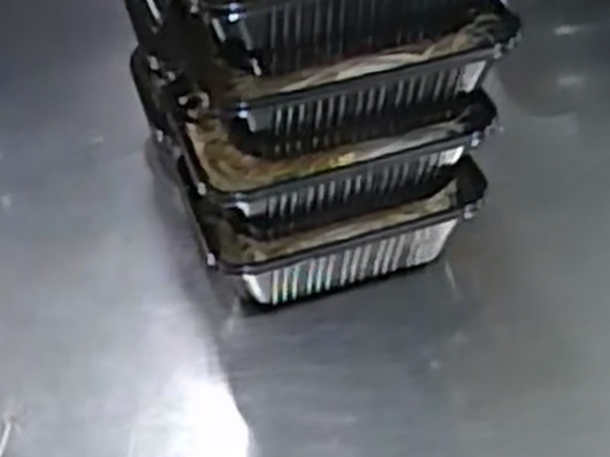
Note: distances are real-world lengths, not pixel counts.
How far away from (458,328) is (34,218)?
316mm

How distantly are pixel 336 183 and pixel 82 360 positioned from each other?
20.6 cm

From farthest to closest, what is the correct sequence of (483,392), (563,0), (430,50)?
(563,0) → (483,392) → (430,50)

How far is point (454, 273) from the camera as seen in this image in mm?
714

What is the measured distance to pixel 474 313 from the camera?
0.690m

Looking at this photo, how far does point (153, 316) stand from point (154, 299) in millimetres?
13

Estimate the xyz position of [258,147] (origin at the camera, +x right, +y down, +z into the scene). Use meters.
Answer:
(-0.027, -0.047, 0.615)

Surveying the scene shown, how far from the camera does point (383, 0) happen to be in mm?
538

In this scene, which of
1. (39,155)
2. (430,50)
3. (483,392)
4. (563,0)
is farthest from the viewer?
(563,0)

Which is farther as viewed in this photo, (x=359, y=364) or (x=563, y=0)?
(x=563, y=0)

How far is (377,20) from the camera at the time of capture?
0.558m

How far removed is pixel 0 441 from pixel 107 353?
8.9 cm

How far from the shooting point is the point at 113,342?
27.08 inches

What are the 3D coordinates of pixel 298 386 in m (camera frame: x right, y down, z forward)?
(-0.004, 0.096, 0.650)

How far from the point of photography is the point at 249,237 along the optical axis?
2.178ft

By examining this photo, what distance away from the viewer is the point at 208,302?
0.699 m

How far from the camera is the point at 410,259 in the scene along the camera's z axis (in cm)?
71.1

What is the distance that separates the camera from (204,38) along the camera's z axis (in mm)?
621

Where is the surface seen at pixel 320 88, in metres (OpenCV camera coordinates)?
(0.008, -0.074, 0.558)

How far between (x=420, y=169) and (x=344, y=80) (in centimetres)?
9.8

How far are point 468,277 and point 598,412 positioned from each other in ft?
0.402

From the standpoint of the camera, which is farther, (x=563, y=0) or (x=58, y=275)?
(x=563, y=0)

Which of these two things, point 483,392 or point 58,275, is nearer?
point 483,392
